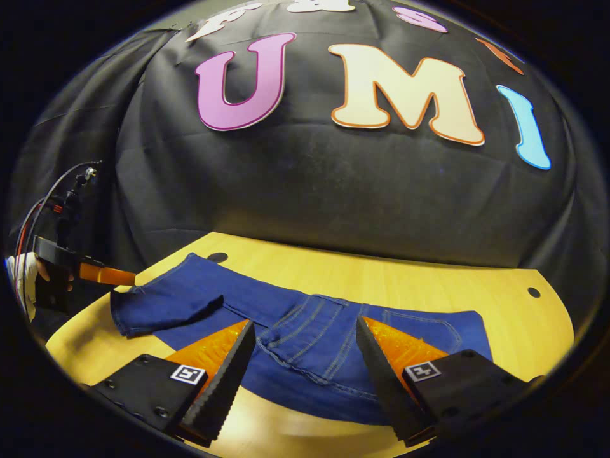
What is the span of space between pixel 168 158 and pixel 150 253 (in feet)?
1.593

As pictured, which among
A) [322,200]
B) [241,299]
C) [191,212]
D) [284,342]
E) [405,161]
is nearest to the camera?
[284,342]

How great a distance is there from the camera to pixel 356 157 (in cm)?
41.3

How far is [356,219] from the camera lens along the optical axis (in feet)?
1.576

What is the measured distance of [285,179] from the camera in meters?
0.481

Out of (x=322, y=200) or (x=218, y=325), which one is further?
(x=322, y=200)

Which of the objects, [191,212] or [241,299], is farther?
[191,212]

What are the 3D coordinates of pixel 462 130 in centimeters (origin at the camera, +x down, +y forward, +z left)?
(-26.6, 30.6, -36.4)

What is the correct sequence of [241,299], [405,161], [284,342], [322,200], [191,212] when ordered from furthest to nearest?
1. [191,212]
2. [322,200]
3. [405,161]
4. [241,299]
5. [284,342]

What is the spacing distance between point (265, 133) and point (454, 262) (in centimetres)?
62.8

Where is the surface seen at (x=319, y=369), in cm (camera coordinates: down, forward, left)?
(18.7, 18.3, -1.6)

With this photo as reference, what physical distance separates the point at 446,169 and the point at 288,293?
0.452m

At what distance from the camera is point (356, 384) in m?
0.157

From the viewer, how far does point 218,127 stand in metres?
0.443

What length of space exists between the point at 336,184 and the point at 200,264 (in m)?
0.374

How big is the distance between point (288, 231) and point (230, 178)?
23.3cm

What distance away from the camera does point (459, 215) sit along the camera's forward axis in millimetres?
389

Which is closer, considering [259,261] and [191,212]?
[259,261]

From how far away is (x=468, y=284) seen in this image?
35.9cm

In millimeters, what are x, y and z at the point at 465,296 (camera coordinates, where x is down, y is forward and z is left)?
(167, 323, -358)

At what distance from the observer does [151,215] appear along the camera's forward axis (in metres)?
0.637

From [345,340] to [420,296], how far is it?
8.70 inches

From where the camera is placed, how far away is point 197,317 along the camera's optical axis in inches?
10.57
